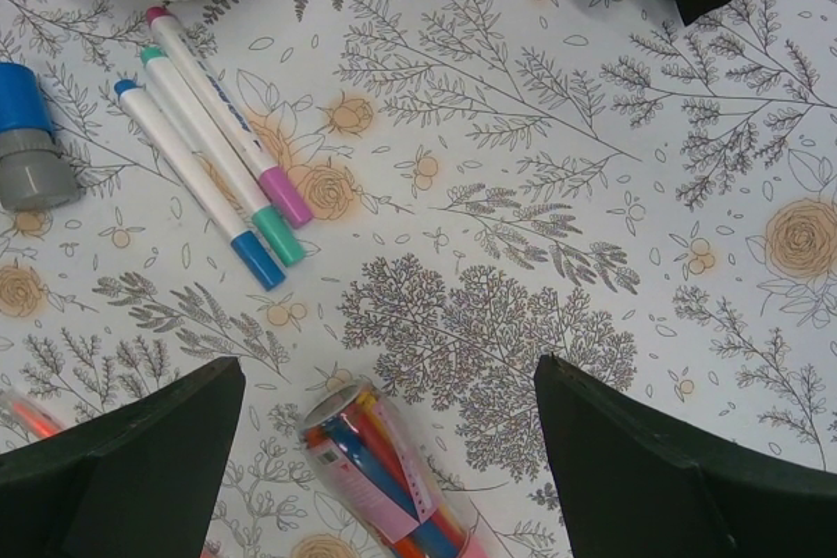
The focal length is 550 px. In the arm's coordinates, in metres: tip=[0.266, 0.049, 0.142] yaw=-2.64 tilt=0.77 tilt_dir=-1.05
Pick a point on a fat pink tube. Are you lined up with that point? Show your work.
Fat pink tube: at (392, 503)
Where the gripper would land if it went straight down: (396, 309)
Error right in the picture ≈ -0.001 m
Error up in the picture ≈ -0.083 m
Picture right, in the arm's axes = (cos(yaw), sin(yaw)) = (cos(-2.64), sin(-2.64)) = (-0.877, -0.481)
Picture up, in the arm's axes = (-sin(yaw), cos(yaw)) = (0.481, -0.877)
Move = error right × picture right + error up × picture up = -0.001 × (-0.877, -0.481) + (-0.083) × (0.481, -0.877) = (-0.039, 0.073) m
Goal = tip + move = (0.266, 0.049) + (-0.039, 0.073) = (0.227, 0.122) m
Length of the move = √((-0.039)² + 0.073²) = 0.083 m
Lined up (within 0.02 m)? 0.083 ≥ 0.02, so no
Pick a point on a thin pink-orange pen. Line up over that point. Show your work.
Thin pink-orange pen: at (31, 415)
Where the gripper would land if it went straight down: (396, 309)
Error right in the picture ≈ -0.194 m
Error up in the picture ≈ -0.056 m
Picture right, in the arm's axes = (cos(yaw), sin(yaw)) = (cos(-2.64), sin(-2.64)) = (-0.877, -0.481)
Picture up, in the arm's axes = (-sin(yaw), cos(yaw)) = (0.481, -0.877)
Move = error right × picture right + error up × picture up = -0.194 × (-0.877, -0.481) + (-0.056) × (0.481, -0.877) = (0.143, 0.142) m
Goal = tip + move = (0.266, 0.049) + (0.143, 0.142) = (0.409, 0.191) m
Length of the move = √(0.143² + 0.142²) = 0.202 m
Lined up before moving (within 0.02 m)? 0.202 ≥ 0.02, so no
